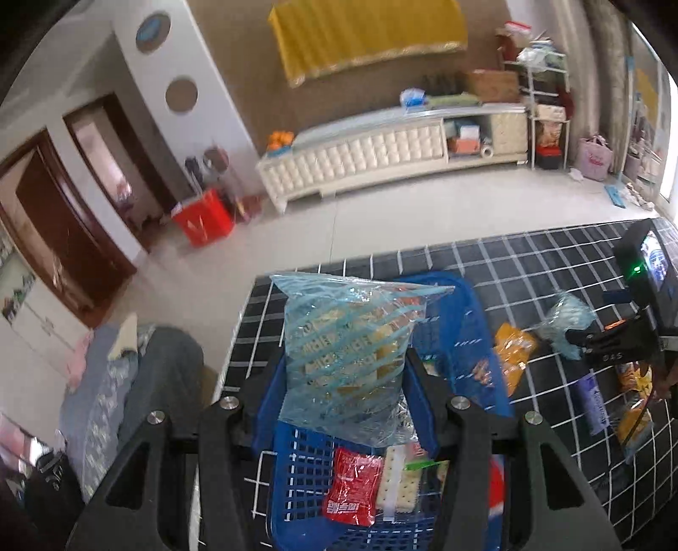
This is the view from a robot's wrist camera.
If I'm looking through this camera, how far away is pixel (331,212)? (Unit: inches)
around 56.6 in
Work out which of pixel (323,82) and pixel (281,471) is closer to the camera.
pixel (281,471)
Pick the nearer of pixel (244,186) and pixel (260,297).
pixel (260,297)
